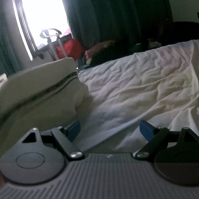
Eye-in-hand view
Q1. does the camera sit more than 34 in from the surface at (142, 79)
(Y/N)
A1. N

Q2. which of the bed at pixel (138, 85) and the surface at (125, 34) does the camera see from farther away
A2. When the bed at pixel (138, 85) and the surface at (125, 34) are compared by camera distance, the farther is the surface at (125, 34).

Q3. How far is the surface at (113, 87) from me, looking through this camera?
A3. The surface at (113, 87) has a depth from the camera of 37.9 cm.

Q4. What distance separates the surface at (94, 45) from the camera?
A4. The camera sees the surface at (94, 45) at a depth of 133.3 cm.

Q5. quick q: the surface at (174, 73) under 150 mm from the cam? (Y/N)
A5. N

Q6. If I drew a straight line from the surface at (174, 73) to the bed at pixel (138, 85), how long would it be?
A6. The vector from the surface at (174, 73) to the bed at pixel (138, 85) has a length of 13.7 cm.

